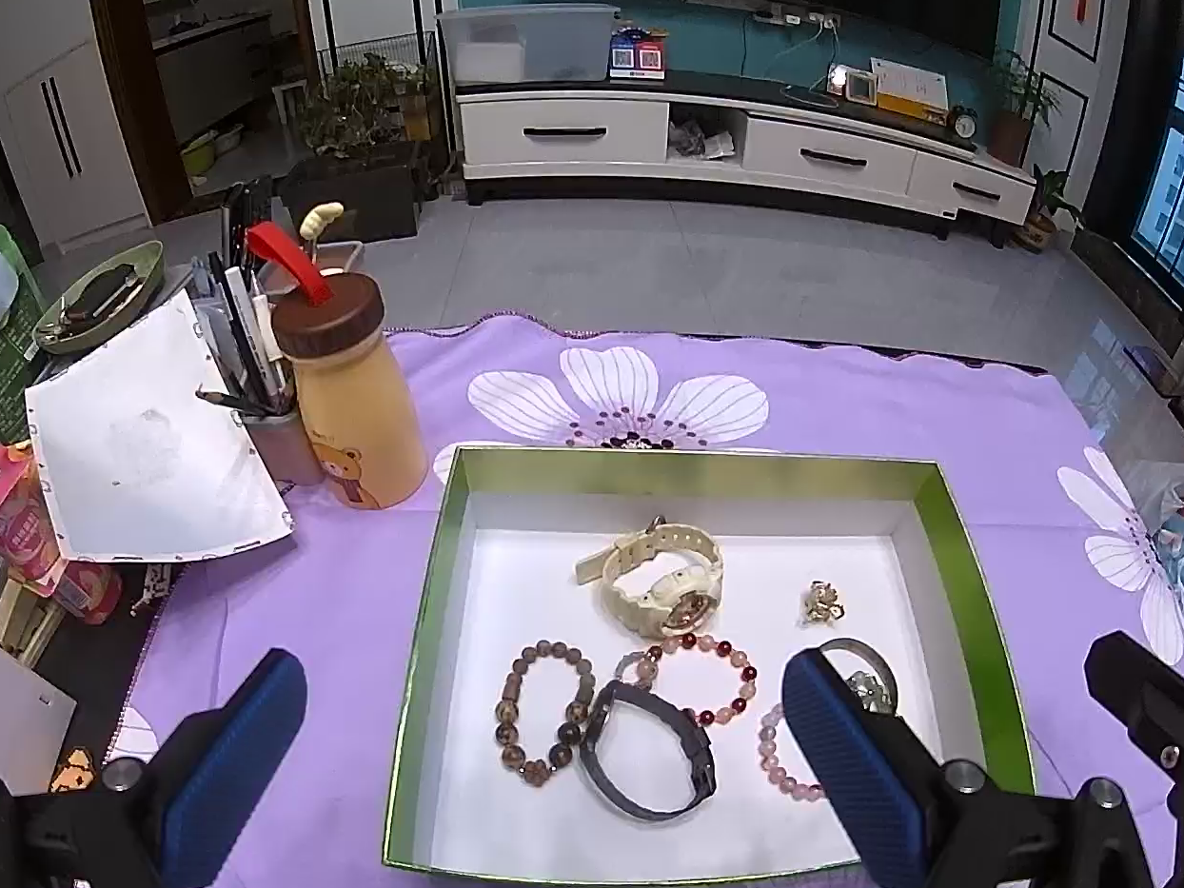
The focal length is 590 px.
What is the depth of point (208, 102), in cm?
221.3
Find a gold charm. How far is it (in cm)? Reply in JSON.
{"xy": [824, 610], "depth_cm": 29.4}
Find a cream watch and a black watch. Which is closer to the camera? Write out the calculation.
Cream watch: at (681, 597), depth ≈ 27.9 cm
Black watch: at (697, 747), depth ≈ 24.8 cm
Compare the depths: 24.8 < 27.9
Closer: black watch
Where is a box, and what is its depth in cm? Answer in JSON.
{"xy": [856, 523], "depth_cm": 32.5}
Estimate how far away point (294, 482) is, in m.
0.379
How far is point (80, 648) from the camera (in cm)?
29.8
